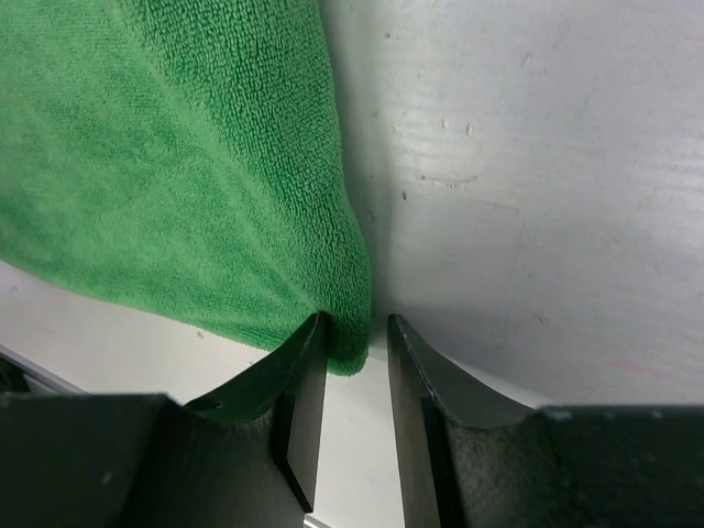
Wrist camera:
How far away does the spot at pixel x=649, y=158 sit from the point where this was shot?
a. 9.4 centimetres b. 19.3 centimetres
a

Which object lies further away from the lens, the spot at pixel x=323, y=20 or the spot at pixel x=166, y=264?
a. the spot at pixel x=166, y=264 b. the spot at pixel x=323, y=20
a

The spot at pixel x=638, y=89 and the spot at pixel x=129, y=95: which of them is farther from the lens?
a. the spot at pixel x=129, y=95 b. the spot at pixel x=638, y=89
a

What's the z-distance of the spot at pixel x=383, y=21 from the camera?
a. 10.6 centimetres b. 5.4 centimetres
a

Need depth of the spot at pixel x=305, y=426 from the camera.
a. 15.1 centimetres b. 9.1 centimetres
b

